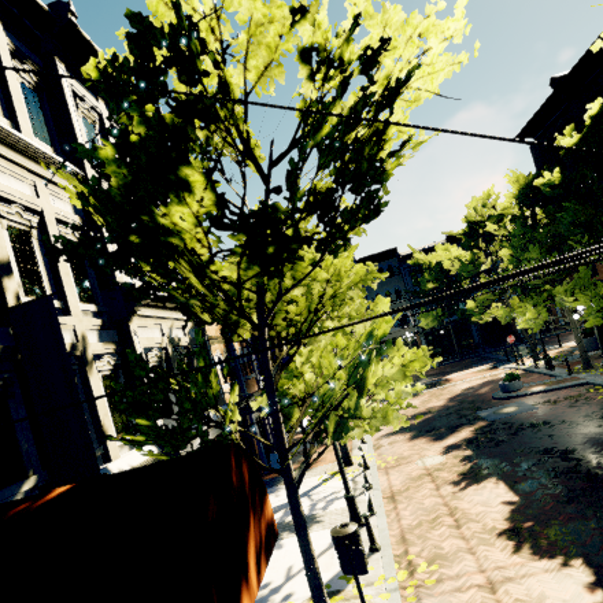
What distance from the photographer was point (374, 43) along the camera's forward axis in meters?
7.43

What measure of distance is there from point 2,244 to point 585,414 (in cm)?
1777

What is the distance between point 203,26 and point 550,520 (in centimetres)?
1148

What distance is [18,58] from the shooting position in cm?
1012

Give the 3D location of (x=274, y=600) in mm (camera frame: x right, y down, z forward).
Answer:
(-556, 6229, 8582)

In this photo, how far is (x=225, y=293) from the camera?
7.11m

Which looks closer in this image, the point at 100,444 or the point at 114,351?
the point at 100,444

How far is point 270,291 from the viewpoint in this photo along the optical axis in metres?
9.26

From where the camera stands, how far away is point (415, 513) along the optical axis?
11176 millimetres

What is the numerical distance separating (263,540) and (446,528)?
759 centimetres

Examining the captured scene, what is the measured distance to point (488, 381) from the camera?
2623cm

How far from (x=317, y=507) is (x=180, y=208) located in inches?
425

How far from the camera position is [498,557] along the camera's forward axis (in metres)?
8.26

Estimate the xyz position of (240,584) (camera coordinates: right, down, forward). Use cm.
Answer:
(-48, 224, 327)

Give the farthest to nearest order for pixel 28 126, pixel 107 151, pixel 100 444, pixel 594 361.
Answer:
pixel 594 361, pixel 28 126, pixel 100 444, pixel 107 151

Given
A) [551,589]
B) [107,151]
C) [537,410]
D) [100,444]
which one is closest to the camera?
[107,151]

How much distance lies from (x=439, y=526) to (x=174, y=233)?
9038 millimetres

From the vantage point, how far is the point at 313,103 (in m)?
7.49

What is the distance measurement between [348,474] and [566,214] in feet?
40.7

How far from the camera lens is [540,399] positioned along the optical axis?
62.2 ft

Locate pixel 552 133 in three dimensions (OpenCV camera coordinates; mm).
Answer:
(14146, -9305, 25702)

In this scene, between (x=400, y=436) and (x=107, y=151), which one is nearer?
(x=107, y=151)

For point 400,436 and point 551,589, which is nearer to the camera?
point 551,589
